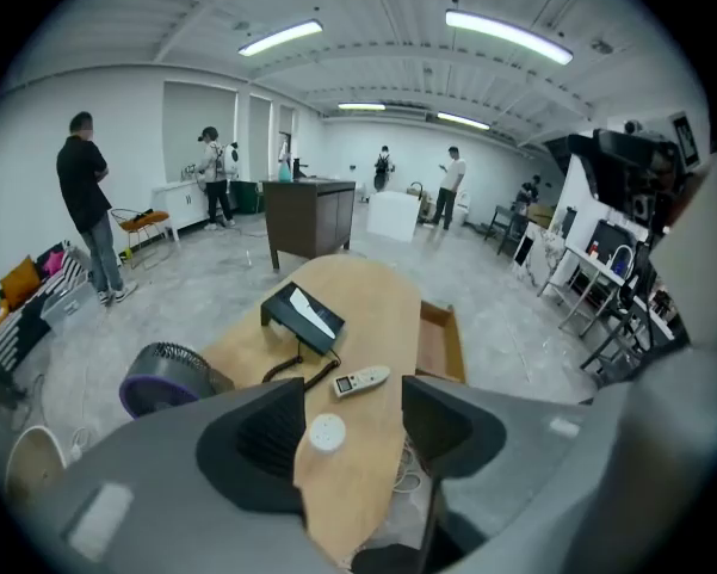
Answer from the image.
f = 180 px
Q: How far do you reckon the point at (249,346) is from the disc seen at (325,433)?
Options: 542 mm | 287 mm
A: 287 mm
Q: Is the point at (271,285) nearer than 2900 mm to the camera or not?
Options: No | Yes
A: Yes
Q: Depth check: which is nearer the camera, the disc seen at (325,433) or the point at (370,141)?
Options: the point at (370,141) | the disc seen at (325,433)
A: the disc seen at (325,433)
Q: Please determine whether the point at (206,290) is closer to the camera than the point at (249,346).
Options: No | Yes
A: No
